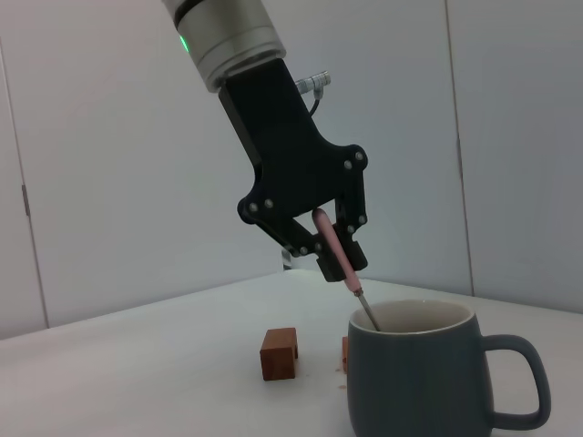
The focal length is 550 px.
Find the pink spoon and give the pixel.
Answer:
(336, 247)

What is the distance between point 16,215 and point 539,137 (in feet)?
2.289

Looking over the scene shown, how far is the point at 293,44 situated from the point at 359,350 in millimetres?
704

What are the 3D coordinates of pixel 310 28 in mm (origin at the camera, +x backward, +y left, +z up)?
(-896, -20, 309)

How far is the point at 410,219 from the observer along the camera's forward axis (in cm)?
79.1

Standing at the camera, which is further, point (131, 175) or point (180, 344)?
point (131, 175)

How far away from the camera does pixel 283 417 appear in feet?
1.415

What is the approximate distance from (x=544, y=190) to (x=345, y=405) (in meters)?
0.345

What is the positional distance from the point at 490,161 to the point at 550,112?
0.303ft

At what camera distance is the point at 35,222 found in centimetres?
81.1

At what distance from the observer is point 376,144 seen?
819 millimetres

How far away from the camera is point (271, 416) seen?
435mm

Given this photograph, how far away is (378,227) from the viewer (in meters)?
0.849

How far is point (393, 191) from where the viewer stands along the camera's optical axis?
2.653ft

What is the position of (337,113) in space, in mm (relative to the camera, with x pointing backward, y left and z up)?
(-880, -64, 170)

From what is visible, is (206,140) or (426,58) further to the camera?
(206,140)

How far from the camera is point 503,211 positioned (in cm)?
66.4

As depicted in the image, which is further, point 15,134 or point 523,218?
point 15,134
